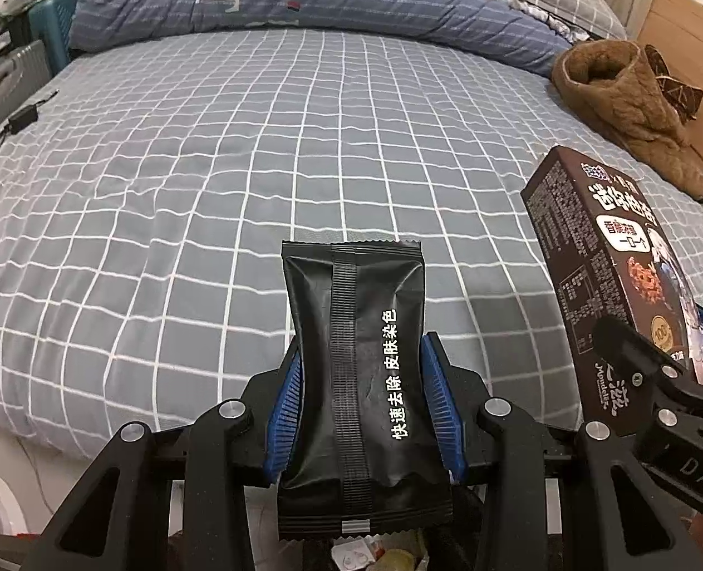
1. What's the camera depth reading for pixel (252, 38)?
661 millimetres.
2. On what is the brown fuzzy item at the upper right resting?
The brown fuzzy item is resting on the bed with the grid-patterned cover.
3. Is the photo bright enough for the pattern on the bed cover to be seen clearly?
Yes, the lighting is sufficient for the pattern on the bed cover to be seen clearly.
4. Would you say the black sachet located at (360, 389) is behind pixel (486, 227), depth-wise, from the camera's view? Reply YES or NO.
NO.
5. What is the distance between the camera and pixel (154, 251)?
265 millimetres.
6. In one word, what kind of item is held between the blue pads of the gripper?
Packet
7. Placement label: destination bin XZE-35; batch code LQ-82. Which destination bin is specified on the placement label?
The destination bin specified on the placement label is XZE-35.
